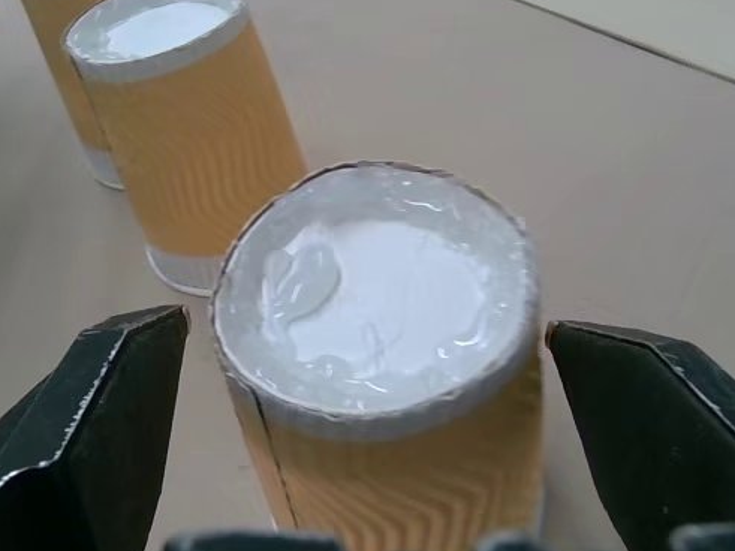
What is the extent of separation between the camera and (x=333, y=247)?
0.108m

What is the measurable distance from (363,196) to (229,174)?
0.289ft

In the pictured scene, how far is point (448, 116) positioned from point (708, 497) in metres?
0.235

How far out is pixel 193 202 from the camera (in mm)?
188

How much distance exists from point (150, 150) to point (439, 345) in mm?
125

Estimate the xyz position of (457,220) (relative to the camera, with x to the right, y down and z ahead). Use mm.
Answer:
(16, -10, 109)

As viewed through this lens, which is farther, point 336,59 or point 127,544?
point 336,59

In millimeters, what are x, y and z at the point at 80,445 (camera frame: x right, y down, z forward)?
(-30, 18, 58)

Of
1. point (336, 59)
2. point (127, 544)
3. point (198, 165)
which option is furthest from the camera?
point (336, 59)

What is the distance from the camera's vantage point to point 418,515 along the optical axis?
9.5 cm

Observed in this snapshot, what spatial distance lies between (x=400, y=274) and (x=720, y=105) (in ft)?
0.748

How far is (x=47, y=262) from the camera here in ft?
0.783

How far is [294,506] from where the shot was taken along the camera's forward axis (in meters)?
0.103

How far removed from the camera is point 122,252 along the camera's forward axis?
0.782 feet

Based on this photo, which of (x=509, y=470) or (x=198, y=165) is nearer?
(x=509, y=470)

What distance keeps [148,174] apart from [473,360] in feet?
0.440

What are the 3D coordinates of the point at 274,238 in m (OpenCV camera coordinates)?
(-0.017, -0.007, 0.108)

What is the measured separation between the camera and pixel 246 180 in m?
0.193

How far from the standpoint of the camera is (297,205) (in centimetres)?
11.2

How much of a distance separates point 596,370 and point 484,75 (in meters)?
0.239

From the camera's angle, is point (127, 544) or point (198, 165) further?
point (198, 165)

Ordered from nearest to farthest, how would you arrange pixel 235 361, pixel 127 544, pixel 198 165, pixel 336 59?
pixel 127 544, pixel 235 361, pixel 198 165, pixel 336 59

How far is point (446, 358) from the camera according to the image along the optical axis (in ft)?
0.291
